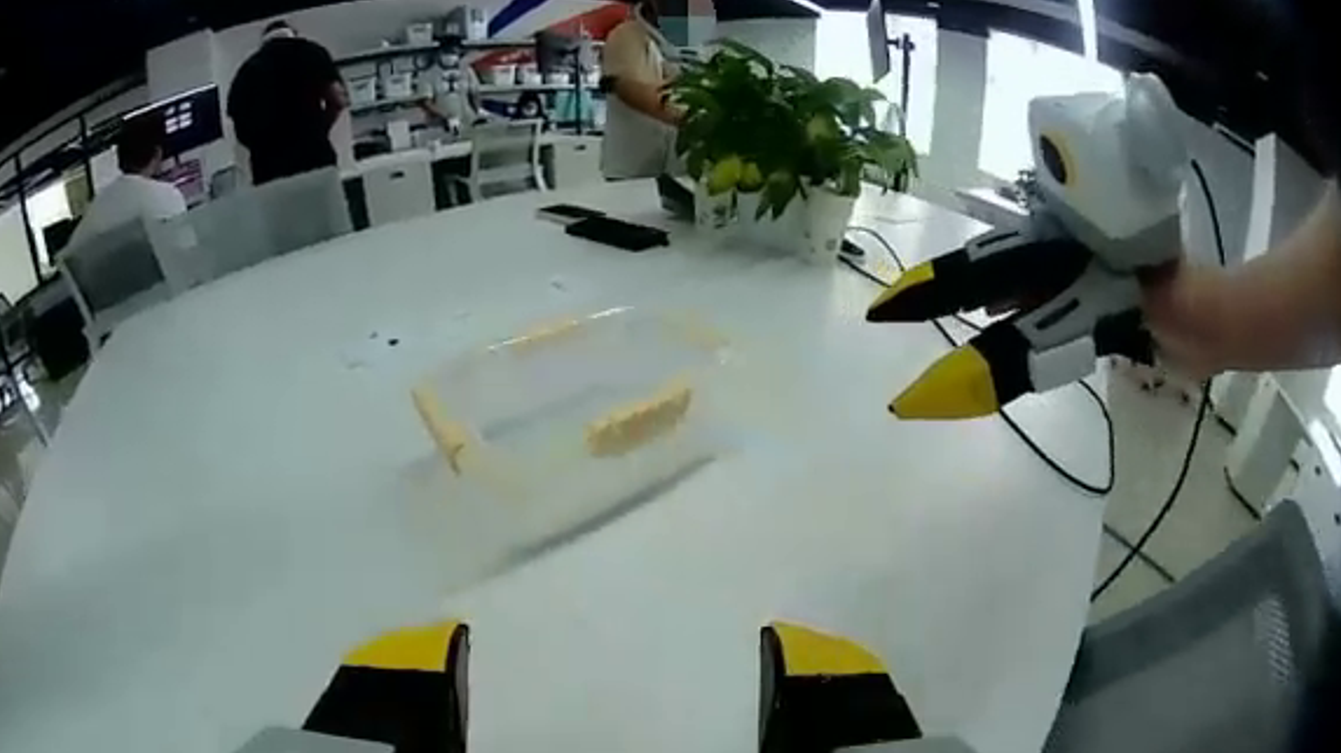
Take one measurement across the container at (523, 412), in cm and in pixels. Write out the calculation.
Physical size ≈ 12.7 cm
Edges: (552, 325), (619, 508)
Size in the image = √((619 − 552)² + (508 − 325)²) = 195 px
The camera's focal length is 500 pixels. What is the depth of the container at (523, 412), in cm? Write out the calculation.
Distance from the camera = focal length × physical size ÷ size in the image = 500 × 12.7 ÷ 195 = 32.6 cm
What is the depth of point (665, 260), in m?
0.652
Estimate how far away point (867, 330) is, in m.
0.491
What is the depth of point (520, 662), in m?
0.201
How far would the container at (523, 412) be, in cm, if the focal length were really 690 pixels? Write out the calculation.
Distance from the camera = focal length × physical size ÷ size in the image = 690 × 12.7 ÷ 195 = 44.9 cm
